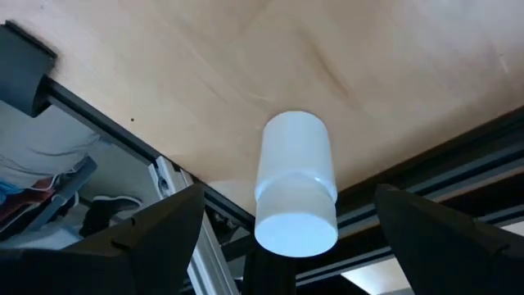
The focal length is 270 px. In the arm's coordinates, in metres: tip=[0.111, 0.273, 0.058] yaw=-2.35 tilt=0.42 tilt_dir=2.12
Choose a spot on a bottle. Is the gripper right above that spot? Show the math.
Bottle: at (296, 184)
Going straight down, the gripper lands at: (293, 102)
Gap right in the image: about 0.004 m
Gap up in the image: about -0.010 m
Image right, in the arm's axes = (cos(yaw), sin(yaw)) = (cos(-2.35), sin(-2.35)) = (-0.703, -0.711)
Image up, in the arm's axes = (-sin(yaw), cos(yaw)) = (0.711, -0.703)
Move = gap right * image right + gap up * image up = 0.004 * (-0.703, -0.711) + (-0.010) * (0.711, -0.703) = (-0.010, 0.004) m
Target = tip + move = (0.111, 0.273) + (-0.010, 0.004) = (0.101, 0.277) m
Length of the move = sqrt((-0.010)^2 + 0.004^2) = 0.011 m
Lined up (within 0.02 m)? 0.011 < 0.02, so yes
